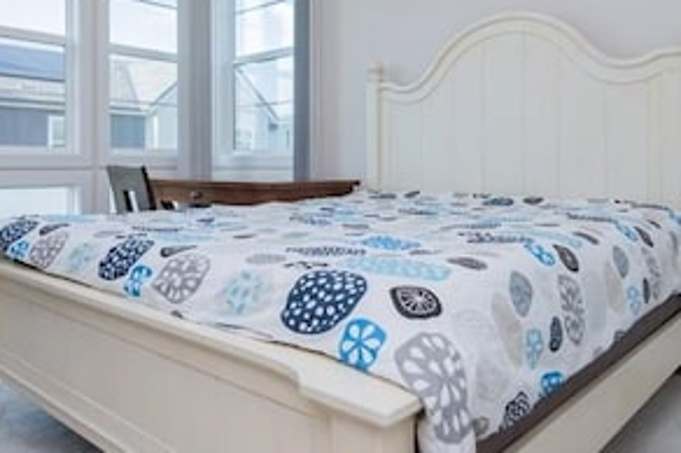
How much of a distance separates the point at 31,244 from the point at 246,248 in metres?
0.77

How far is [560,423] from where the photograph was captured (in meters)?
1.37

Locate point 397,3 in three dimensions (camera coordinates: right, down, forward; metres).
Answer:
(0.31, -1.28, 3.42)

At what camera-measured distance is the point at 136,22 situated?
4037 mm

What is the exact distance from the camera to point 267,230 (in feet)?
5.72

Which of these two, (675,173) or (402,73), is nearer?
(675,173)

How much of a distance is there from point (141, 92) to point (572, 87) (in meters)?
2.84

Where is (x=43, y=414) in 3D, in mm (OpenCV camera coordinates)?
(-1014, 626, 2016)

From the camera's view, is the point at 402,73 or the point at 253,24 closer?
the point at 402,73

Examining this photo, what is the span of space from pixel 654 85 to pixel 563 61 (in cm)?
37

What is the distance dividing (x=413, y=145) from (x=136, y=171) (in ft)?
4.93

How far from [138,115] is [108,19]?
70cm

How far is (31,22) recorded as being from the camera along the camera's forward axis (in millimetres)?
3489

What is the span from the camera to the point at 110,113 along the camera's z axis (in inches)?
153

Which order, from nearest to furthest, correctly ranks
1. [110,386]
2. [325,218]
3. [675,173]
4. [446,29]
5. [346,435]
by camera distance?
[346,435]
[110,386]
[325,218]
[675,173]
[446,29]

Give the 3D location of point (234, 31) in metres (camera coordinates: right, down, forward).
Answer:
(-0.83, -1.49, 4.43)

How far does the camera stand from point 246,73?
4373 mm

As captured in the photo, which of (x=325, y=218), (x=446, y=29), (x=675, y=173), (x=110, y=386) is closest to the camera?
(x=110, y=386)

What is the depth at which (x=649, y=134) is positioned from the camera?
2.54 metres

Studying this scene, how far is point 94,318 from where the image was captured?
4.92 feet

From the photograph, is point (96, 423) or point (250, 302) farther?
point (96, 423)

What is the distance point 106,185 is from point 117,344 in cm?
268

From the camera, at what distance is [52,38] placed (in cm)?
356
